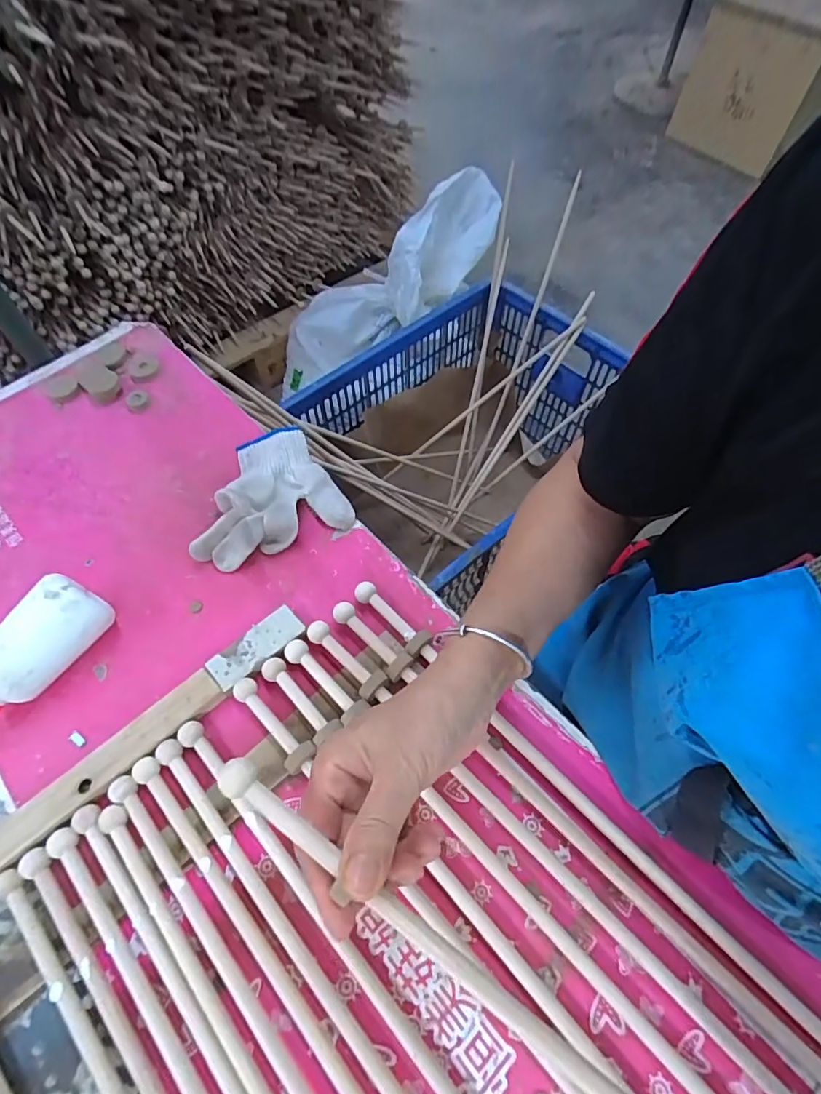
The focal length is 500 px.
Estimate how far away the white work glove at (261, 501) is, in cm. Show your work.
Edges: (188, 553), (346, 497)
Actual size ~ 16.1 cm
Size in the image = sqrt((346 - 188)**2 + (553 - 497)**2) = 168 px
Depth = focal length * actual size / size in the image = 500 * 16.1 / 168 = 47.9 cm
